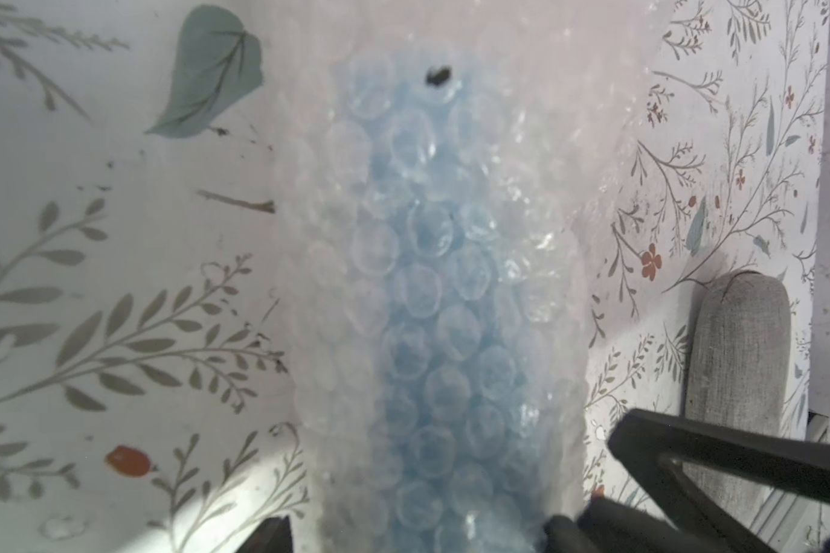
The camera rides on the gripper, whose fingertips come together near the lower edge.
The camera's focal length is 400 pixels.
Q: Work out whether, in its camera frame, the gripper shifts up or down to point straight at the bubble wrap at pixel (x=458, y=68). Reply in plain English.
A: In this camera frame, the fingers aim at the bubble wrap once they move up.
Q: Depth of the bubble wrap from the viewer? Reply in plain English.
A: Along the camera's viewing axis, the bubble wrap is 0.076 m out.
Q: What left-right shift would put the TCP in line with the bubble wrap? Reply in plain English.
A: In the left-right direction, the bubble wrap is displaced from the claw by 0.006 m to the right.
